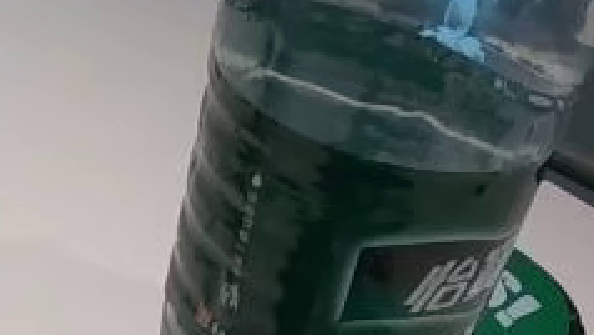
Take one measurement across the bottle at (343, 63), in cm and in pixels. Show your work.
Actual span ~ 5.9 cm
Endpoints: (213, 31), (564, 119)
Apparent span = sqrt((564 - 213)**2 + (119 - 31)**2) = 362 px
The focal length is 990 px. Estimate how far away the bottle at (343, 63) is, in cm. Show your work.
Depth = focal length * actual span / apparent span = 990 * 5.9 / 362 = 16.1 cm
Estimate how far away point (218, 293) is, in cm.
17.4
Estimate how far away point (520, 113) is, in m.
0.15
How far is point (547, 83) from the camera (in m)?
0.15
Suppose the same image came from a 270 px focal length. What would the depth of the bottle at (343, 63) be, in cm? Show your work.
Depth = focal length * actual span / apparent span = 270 * 5.9 / 362 = 4.4 cm
